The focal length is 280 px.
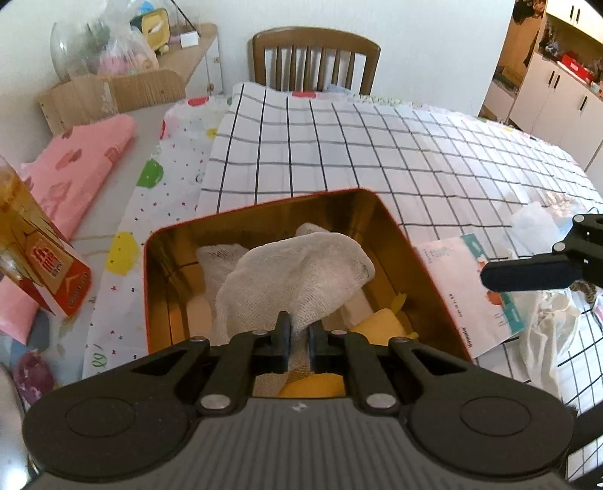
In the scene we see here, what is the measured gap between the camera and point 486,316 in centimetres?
20.0

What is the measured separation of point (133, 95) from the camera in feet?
1.334

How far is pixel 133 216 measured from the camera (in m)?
0.272

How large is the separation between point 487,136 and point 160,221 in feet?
1.894

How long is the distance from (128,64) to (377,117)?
1.660ft

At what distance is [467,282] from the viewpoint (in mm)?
219

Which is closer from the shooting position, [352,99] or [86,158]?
[86,158]

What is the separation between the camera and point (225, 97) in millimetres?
435

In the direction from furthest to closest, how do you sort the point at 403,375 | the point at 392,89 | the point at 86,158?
the point at 392,89 → the point at 86,158 → the point at 403,375

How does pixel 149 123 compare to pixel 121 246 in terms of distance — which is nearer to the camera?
pixel 121 246

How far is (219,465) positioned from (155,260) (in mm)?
177

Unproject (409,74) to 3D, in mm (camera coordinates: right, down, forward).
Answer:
(488, -777, 997)

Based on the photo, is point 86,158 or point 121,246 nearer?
point 121,246

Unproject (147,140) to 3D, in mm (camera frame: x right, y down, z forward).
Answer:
(-226, -166, 357)

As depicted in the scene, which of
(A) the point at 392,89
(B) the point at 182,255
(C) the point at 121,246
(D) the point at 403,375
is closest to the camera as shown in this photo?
(D) the point at 403,375

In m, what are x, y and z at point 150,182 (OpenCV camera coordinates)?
(-0.180, -0.084, 0.303)

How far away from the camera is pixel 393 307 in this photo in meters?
0.214

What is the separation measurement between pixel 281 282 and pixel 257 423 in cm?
10.5

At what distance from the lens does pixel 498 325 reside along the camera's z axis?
0.196 metres

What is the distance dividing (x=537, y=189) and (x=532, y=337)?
30.9 centimetres

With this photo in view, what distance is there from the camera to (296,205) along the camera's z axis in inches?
8.45

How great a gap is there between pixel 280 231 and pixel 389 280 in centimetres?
9.9

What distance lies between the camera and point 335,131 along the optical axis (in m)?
0.376
